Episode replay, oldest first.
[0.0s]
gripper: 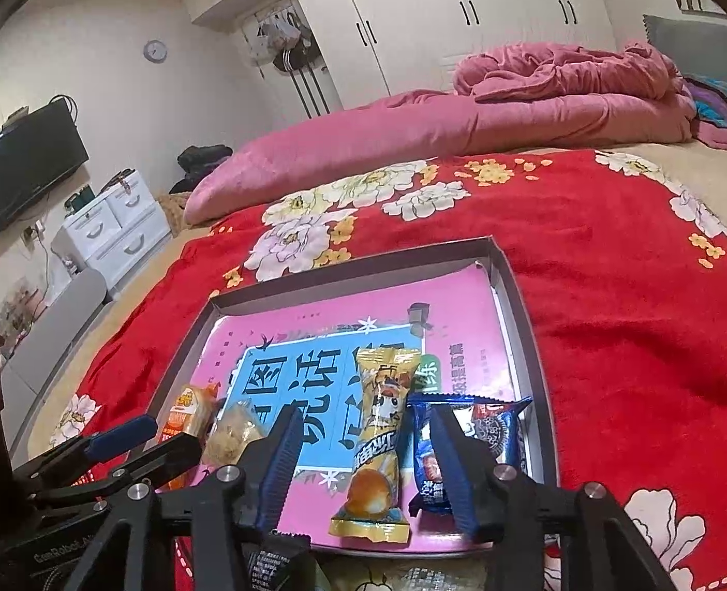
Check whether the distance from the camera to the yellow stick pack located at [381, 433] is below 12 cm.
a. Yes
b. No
b
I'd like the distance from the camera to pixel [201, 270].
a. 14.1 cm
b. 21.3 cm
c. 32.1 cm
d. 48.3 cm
d
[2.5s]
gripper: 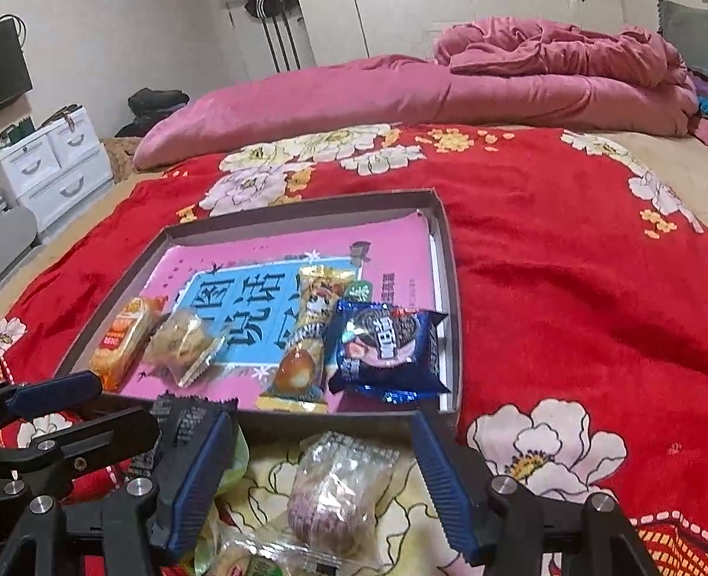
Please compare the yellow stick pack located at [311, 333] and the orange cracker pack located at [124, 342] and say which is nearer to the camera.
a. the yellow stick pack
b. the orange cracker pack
a
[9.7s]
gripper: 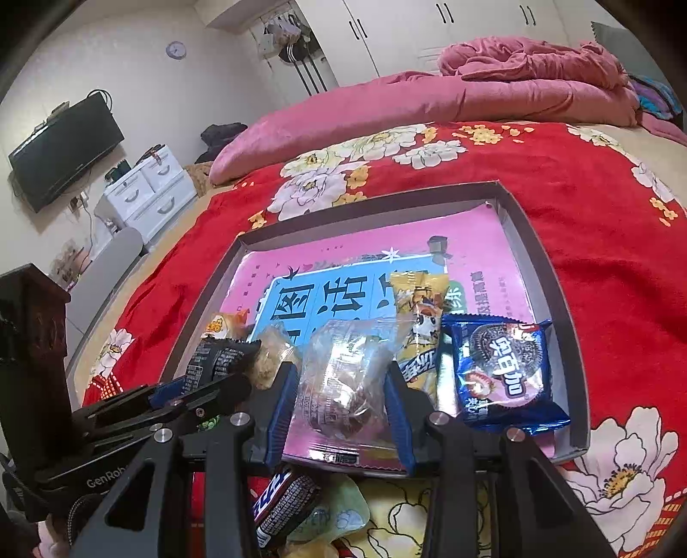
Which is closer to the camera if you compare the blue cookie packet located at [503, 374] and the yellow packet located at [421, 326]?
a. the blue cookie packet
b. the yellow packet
a
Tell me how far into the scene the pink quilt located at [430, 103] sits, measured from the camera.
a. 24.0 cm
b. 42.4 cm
b
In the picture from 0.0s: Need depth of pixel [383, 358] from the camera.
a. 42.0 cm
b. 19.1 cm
b
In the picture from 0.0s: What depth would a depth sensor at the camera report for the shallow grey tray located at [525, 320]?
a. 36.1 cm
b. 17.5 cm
b
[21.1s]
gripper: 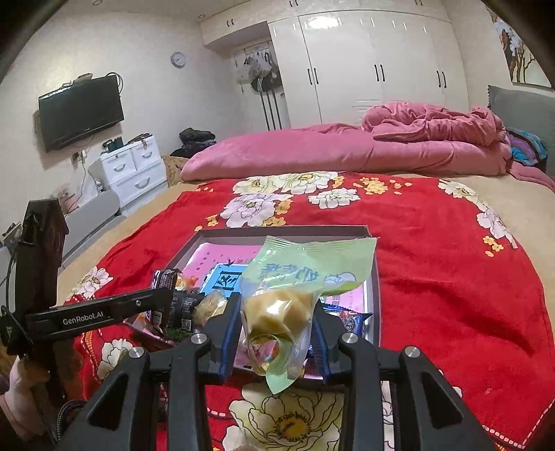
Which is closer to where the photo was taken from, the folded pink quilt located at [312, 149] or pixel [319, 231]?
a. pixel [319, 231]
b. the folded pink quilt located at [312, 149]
a
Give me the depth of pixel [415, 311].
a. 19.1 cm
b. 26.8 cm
a
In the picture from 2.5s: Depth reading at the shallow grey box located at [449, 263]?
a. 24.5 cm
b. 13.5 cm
a
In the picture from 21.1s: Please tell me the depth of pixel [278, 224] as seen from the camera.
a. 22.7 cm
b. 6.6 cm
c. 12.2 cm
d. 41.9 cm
d
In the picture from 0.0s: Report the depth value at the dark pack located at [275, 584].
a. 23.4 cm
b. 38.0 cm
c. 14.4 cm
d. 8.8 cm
d
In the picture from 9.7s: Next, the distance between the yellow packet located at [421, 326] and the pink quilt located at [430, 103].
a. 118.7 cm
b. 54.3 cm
b
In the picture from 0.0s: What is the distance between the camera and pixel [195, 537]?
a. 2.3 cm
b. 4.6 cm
b
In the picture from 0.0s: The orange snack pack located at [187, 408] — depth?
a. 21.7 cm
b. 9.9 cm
a
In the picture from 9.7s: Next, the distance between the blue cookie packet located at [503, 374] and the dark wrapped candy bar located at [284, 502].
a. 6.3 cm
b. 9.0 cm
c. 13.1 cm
c
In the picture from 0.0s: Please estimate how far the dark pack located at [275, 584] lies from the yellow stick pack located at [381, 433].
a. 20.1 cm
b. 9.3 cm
b
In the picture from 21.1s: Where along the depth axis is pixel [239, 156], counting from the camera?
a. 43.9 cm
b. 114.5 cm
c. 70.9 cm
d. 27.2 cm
c
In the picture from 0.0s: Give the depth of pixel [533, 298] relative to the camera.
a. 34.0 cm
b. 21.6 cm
b
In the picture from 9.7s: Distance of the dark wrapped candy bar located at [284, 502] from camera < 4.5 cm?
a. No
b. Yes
a
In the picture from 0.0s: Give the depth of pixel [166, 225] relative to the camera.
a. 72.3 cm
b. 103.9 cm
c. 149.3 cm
c
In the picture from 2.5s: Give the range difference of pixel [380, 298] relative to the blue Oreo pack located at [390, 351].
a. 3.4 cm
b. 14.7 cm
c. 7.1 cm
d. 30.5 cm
c
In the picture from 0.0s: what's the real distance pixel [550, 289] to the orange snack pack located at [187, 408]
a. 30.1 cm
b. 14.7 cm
a
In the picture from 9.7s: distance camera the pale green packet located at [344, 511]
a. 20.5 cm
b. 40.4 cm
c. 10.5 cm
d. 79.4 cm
c
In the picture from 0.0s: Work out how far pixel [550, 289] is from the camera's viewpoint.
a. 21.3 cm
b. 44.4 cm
a
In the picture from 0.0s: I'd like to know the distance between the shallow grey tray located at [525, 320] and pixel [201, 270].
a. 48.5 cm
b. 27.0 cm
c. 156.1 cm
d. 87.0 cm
a
